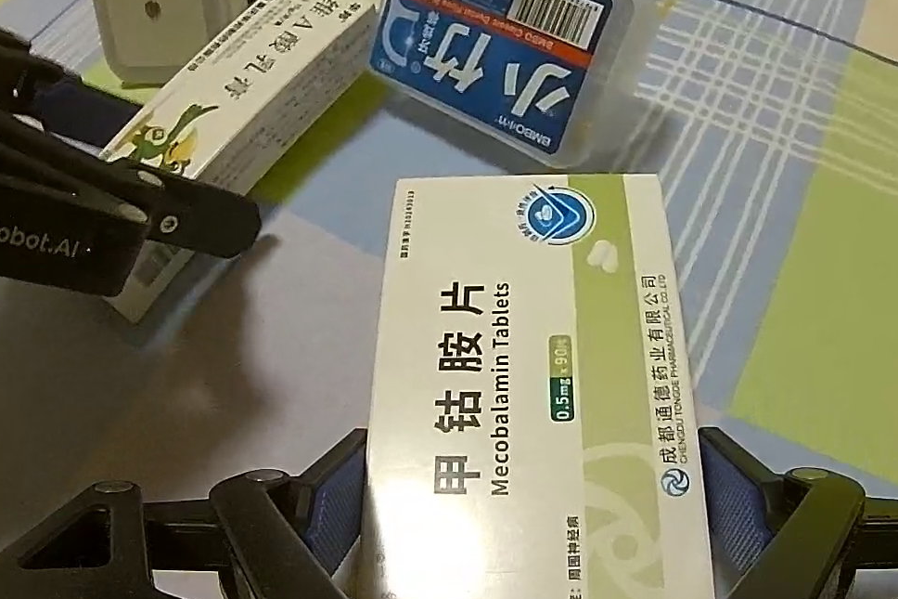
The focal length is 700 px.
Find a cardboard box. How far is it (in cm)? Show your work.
Location: (534, 463)
Edge pixels: (372, 400), (694, 412)
Size in pixels = √((694 - 372)² + (412 - 400)²) = 322 px
True size ≈ 6.1 cm
Depth = focal length × true size / size in pixels = 700 × 6.1 / 322 = 13.3 cm
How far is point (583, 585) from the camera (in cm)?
11.1
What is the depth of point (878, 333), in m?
0.179
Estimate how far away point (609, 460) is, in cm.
12.3
